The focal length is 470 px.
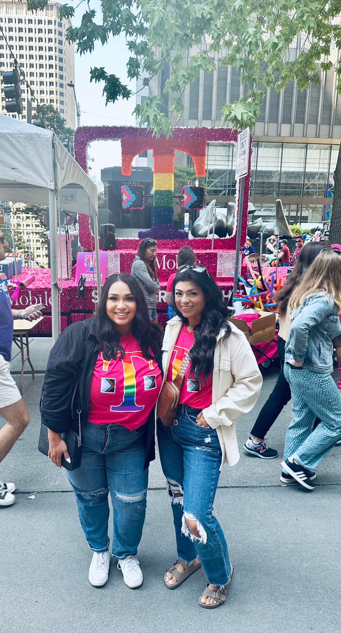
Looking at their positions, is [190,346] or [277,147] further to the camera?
[277,147]

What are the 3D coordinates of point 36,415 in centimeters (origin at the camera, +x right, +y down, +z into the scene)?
(-141, 105, 492)

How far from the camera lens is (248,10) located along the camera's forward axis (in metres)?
6.67

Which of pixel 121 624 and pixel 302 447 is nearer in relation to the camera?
pixel 121 624

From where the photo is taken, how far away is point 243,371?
2.27 metres

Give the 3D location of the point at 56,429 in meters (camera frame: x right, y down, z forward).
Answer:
(-0.54, 0.54, 2.22)

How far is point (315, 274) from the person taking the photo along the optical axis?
326 cm

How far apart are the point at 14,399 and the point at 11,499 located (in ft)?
2.27

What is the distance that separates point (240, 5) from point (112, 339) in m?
5.90

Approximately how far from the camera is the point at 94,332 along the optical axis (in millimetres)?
2227

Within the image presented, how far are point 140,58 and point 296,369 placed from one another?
605cm

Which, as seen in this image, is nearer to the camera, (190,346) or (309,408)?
(190,346)

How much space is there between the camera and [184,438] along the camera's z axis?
2305mm

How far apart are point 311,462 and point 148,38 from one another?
19.6 ft

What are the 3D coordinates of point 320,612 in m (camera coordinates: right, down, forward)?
(0.75, 1.47, 2.32)

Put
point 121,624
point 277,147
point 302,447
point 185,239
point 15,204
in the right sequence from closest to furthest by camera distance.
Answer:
point 121,624 < point 302,447 < point 185,239 < point 15,204 < point 277,147

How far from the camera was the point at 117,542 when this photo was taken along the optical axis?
99.6 inches

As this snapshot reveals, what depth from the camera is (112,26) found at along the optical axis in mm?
6703

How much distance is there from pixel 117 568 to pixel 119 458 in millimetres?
738

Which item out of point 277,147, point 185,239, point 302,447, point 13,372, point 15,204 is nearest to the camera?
point 302,447

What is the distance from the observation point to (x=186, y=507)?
2205mm

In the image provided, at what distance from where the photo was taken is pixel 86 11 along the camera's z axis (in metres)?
6.76

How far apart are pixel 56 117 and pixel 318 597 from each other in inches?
1077
